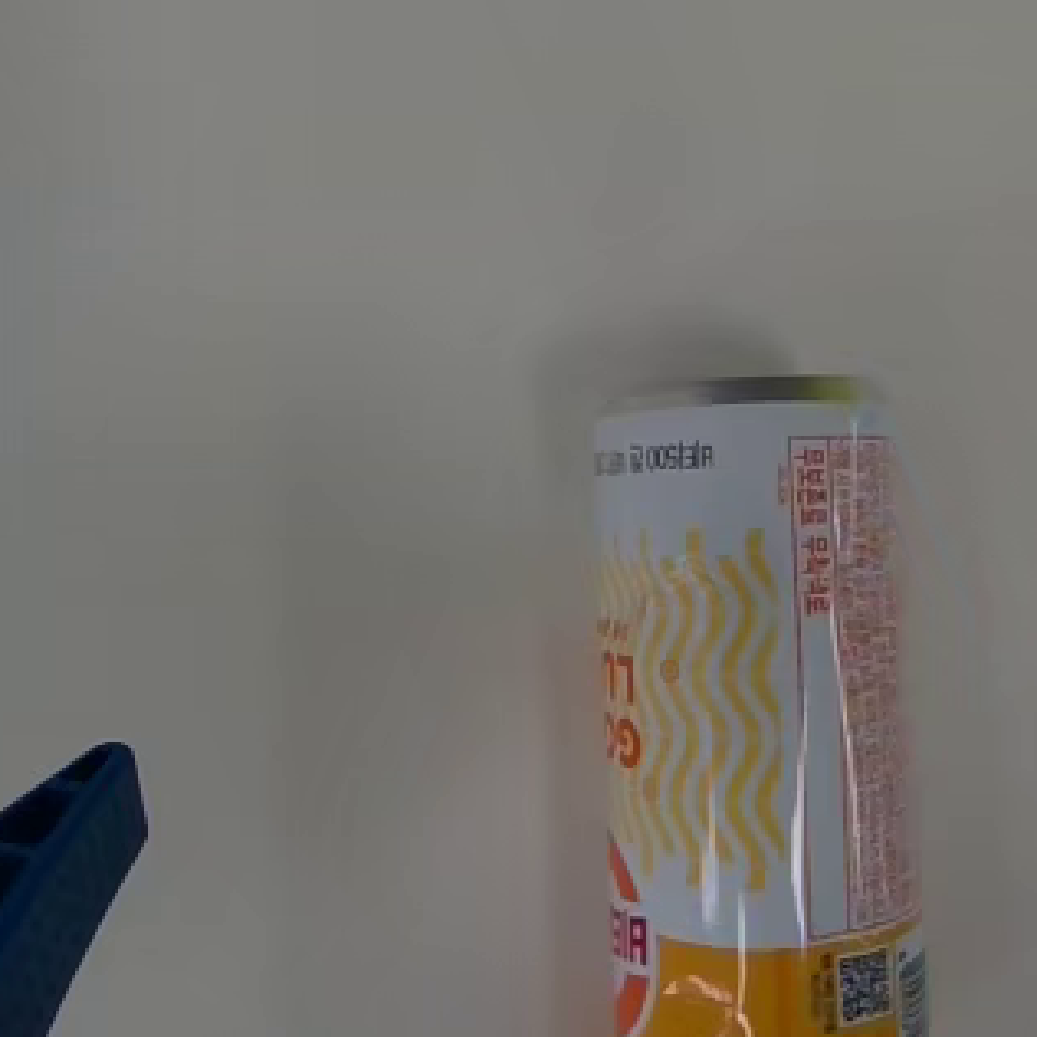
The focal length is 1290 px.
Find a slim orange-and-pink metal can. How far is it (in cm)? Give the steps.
Location: (756, 825)
Endpoints: (608, 821), (910, 807)
Apparent span = sqrt((910 - 608)^2 + (821 - 807)^2) = 302 px
True span: about 4.9 cm
Distance from the camera = focal length * true span / apparent span = 1290 * 4.9 / 302 = 20.9 cm
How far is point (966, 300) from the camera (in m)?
0.267
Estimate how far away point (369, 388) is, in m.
0.237
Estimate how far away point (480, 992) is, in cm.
23.1
